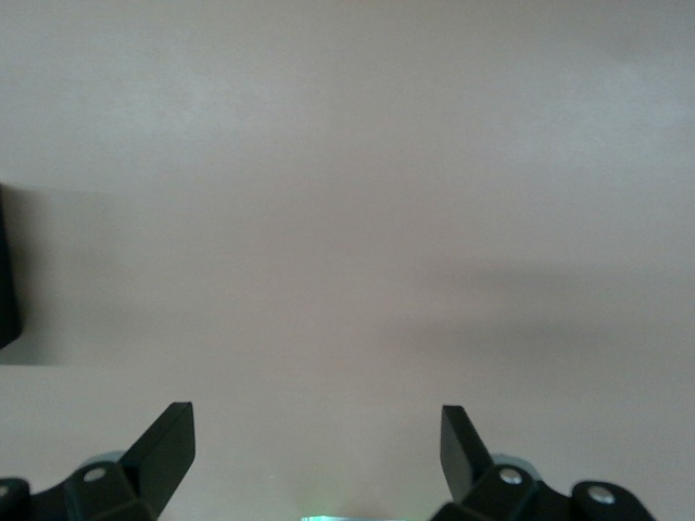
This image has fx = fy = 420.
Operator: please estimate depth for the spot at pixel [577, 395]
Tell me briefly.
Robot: Estimated at 60.2 centimetres.
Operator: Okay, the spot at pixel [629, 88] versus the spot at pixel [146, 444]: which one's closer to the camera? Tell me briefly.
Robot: Should be the spot at pixel [146, 444].
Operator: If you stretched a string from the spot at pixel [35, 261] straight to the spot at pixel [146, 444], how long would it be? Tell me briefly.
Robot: Around 58.5 centimetres, point to point.
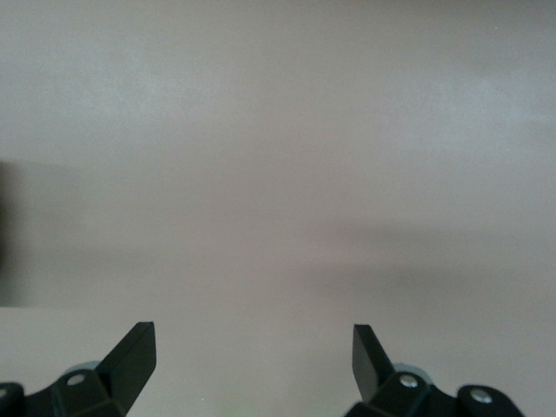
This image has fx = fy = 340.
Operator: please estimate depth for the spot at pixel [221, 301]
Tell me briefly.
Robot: Estimated at 58.8 centimetres.
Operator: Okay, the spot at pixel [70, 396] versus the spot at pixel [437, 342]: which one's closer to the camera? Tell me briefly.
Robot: Should be the spot at pixel [70, 396].
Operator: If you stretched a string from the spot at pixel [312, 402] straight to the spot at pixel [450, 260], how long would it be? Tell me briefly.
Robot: Around 36.7 centimetres, point to point.
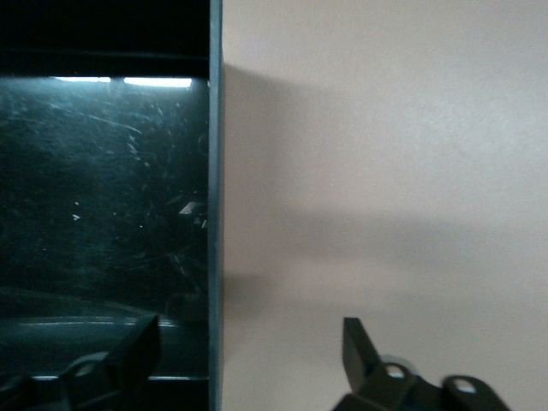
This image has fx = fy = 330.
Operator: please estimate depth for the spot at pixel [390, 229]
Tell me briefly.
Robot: Estimated at 22.5 centimetres.
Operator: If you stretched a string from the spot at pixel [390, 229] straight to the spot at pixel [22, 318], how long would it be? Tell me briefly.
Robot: Around 25.6 centimetres, point to point.
